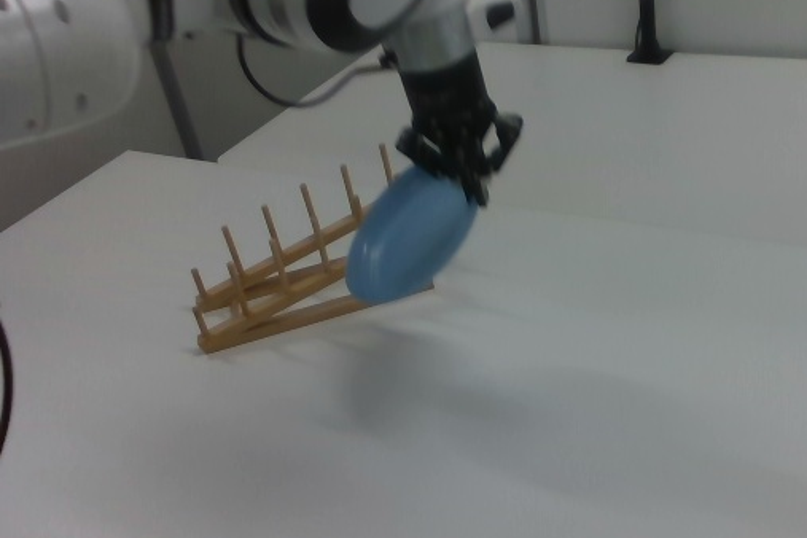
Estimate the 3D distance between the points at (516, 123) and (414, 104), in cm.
10.2
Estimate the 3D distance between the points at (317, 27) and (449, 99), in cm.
17.0
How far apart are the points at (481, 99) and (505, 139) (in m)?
0.048
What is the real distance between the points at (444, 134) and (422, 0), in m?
0.149
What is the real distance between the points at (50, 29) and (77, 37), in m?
0.016
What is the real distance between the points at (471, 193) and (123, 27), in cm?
43.6
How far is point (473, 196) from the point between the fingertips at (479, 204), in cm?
2.0
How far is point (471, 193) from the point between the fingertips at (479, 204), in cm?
2.3
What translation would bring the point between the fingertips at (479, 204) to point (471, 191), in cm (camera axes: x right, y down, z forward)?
-0.7, -1.2, -2.2
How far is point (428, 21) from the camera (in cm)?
82.4
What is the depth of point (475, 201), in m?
0.986
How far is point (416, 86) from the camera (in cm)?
87.5
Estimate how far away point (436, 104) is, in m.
0.881
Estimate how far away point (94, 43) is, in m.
0.584
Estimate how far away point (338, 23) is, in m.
0.739
